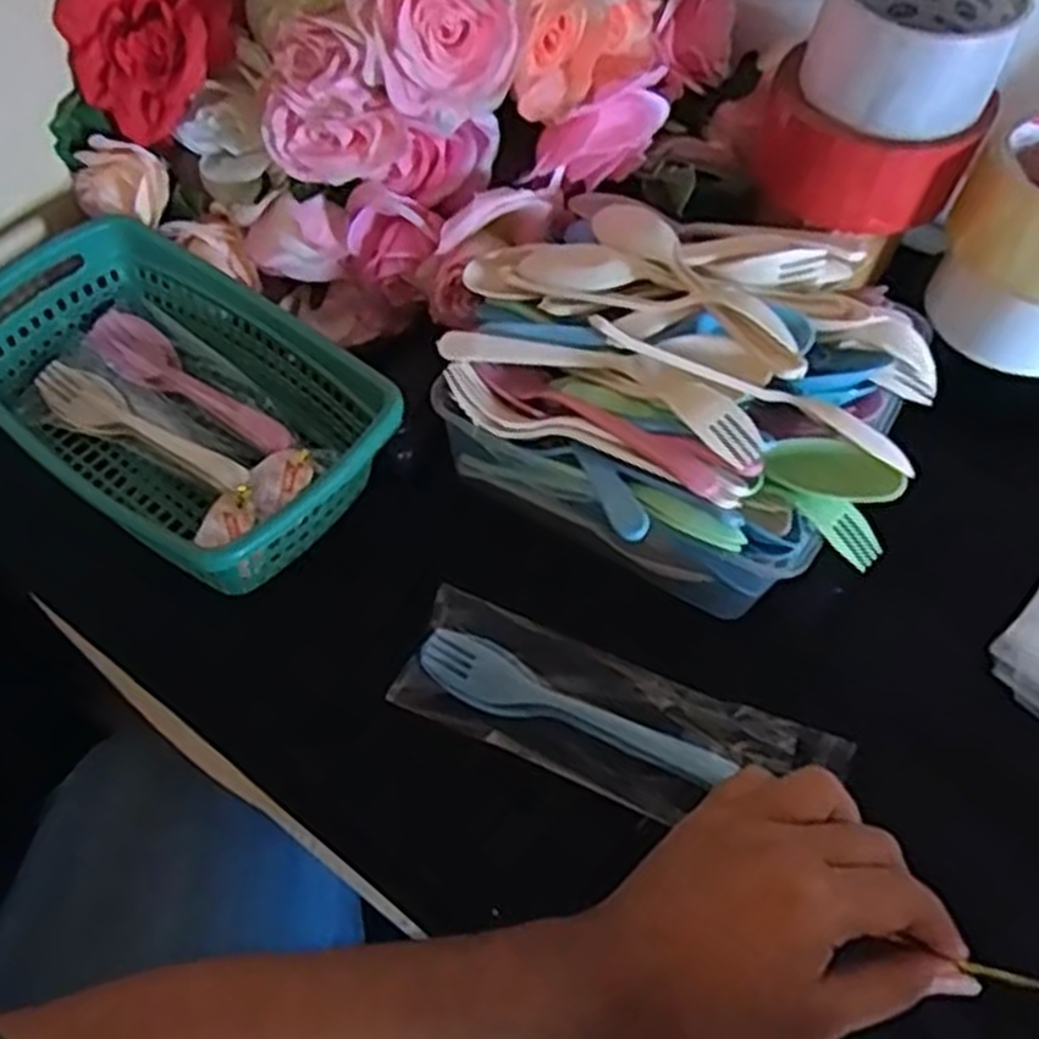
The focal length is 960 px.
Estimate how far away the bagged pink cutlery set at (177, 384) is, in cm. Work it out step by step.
Edges: (107, 311), (295, 498)
Real size ≈ 15.3 cm
Size in pixels = √((295 - 107)² + (498 - 311)²) = 265 px
Depth = focal length · real size / size in pixels = 960 · 15.3 / 265 = 55.4 cm
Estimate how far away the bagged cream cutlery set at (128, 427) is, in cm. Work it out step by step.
Edges: (35, 381), (250, 476)
Real size ≈ 13.3 cm
Size in pixels = √((250 - 35)² + (476 - 381)²) = 235 px
Depth = focal length · real size / size in pixels = 960 · 13.3 / 235 = 54.3 cm
